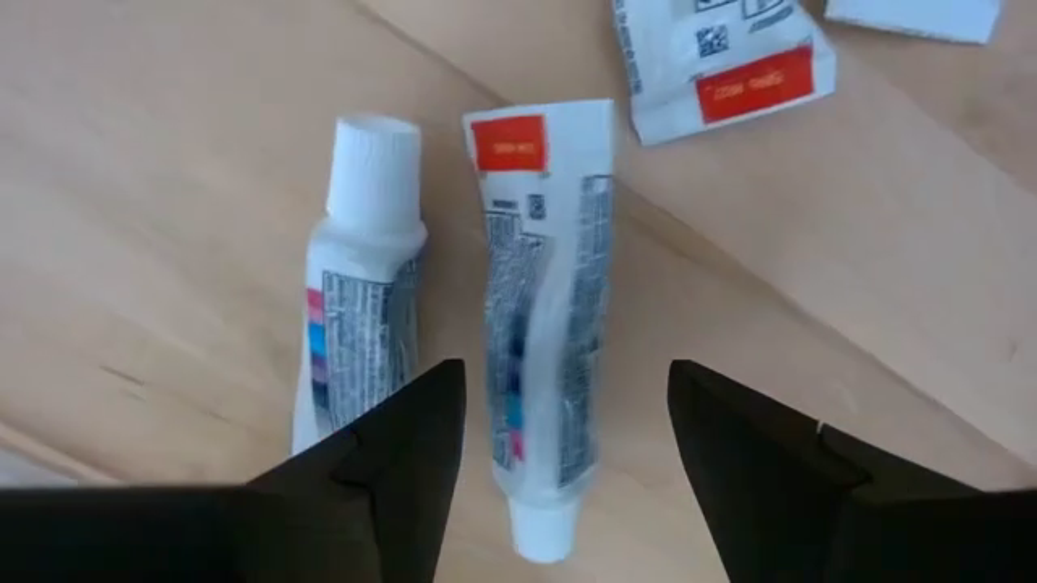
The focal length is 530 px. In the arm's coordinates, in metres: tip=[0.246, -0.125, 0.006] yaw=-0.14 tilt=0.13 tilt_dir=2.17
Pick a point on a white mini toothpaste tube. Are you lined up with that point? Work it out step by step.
White mini toothpaste tube: pixel (368, 237)
Going straight down, the gripper lands at: (571, 387)
Offset right in the picture ≈ -0.037 m
Offset up in the picture ≈ 0.032 m
Picture right, in the arm's axes = (cos(yaw), sin(yaw)) = (cos(-0.14), sin(-0.14)) = (0.990, -0.140)
Picture up, in the arm's axes = (-sin(yaw), cos(yaw)) = (0.140, 0.990)
Move = offset right × picture right + offset up × picture up = -0.037 × (0.990, -0.140) + 0.032 × (0.140, 0.990) = (-0.032, 0.037) m
Goal = tip + move = (0.246, -0.125) + (-0.032, 0.037) = (0.214, -0.088) m
Distance to move = √((-0.032)² + 0.037²) = 0.049 m
Lined up (within 0.02 m)? 0.049 ≥ 0.02, so no
